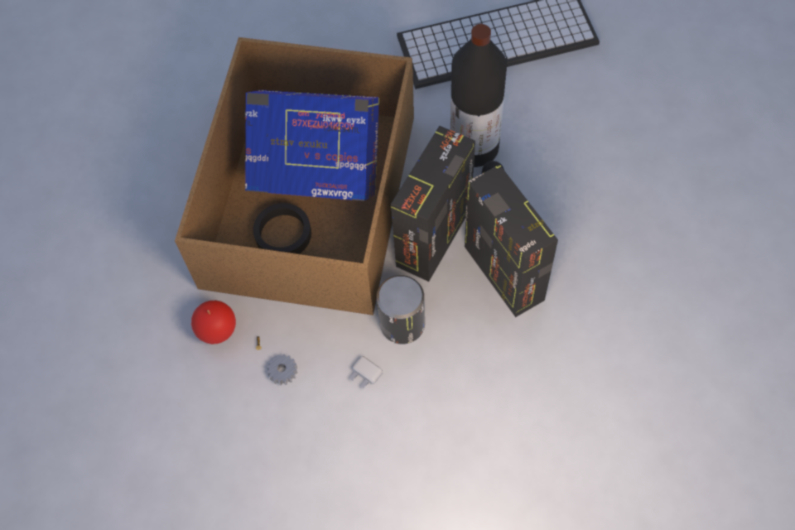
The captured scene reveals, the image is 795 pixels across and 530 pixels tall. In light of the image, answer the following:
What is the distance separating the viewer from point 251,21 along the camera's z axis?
1970 millimetres

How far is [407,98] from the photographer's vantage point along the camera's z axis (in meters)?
1.722

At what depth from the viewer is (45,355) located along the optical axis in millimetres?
1664

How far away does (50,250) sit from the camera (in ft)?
5.754

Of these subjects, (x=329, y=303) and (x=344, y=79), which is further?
(x=344, y=79)

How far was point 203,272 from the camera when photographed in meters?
1.643

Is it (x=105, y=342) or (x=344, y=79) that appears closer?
(x=105, y=342)

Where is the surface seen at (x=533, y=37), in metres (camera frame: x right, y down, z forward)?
(0.255, -0.425, 1.907)

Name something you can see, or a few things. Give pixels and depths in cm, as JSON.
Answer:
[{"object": "box", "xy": [508, 240], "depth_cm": 150.6}, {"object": "can", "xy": [401, 309], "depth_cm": 155.9}]

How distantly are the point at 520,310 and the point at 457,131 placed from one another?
1.065ft

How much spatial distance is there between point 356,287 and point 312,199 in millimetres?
254

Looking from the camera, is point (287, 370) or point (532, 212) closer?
point (532, 212)

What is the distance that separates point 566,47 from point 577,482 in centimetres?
81.7

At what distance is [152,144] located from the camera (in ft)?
6.060

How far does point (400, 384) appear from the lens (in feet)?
5.315

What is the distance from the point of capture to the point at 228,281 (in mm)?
1657

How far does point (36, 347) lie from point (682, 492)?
1.050m

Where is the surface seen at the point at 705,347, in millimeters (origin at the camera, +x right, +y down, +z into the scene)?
(492, 132, 1631)
